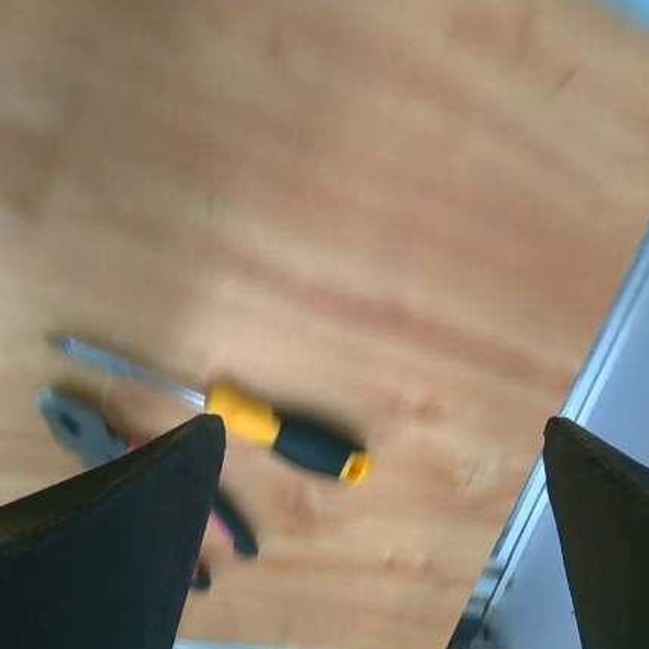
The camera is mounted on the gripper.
Input: Starting above the screwdriver seen at (298, 439), does the gripper need to move right in the image to reach the pliers seen at (80, 428)?
Output: No.
Input: Coming at the pliers seen at (80, 428) from the side opposite the gripper: is that from the left or right in the image?
Output: Left.
